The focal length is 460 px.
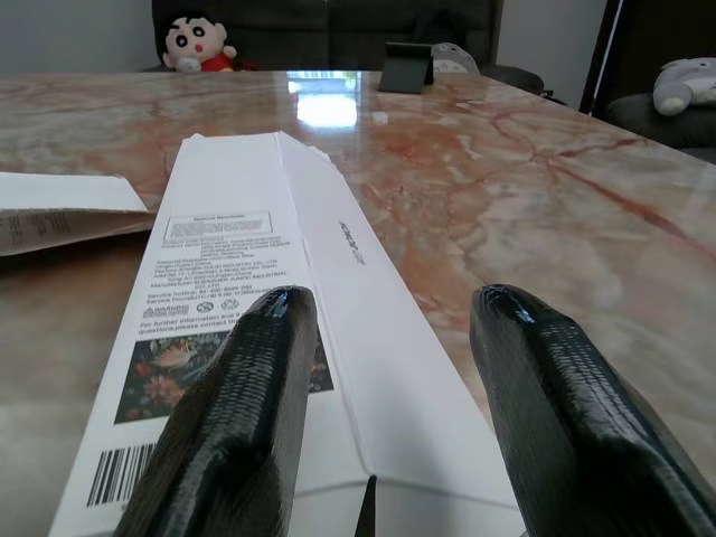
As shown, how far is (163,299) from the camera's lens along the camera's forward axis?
5.75 inches

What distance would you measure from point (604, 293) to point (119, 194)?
0.268 metres

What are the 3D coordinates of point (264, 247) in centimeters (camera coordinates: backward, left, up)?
(-17.7, 3.8, 0.7)

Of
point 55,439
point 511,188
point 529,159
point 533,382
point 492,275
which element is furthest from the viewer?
point 529,159

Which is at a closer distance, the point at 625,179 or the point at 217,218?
the point at 217,218

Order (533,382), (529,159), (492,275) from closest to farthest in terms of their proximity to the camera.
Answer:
(533,382)
(492,275)
(529,159)

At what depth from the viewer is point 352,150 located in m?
0.403

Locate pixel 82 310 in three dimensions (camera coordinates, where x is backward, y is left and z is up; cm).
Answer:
(-19.2, 11.9, -1.9)

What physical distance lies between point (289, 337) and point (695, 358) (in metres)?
0.172

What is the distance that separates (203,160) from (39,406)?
6.29 inches

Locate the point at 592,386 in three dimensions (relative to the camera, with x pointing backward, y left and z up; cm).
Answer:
(-6.2, -3.2, -1.7)

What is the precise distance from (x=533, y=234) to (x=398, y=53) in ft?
1.666

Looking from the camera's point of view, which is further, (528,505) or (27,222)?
(27,222)

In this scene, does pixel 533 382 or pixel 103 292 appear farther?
pixel 103 292

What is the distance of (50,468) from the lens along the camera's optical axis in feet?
0.423

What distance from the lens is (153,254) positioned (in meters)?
0.168

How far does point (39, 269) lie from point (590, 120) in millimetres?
564

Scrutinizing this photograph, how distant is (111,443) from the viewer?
10.2cm

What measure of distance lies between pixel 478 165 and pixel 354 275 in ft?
0.793

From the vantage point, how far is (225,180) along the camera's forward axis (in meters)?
0.237

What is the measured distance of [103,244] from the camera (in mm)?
240

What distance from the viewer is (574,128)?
0.504 metres

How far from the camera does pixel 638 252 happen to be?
251 millimetres
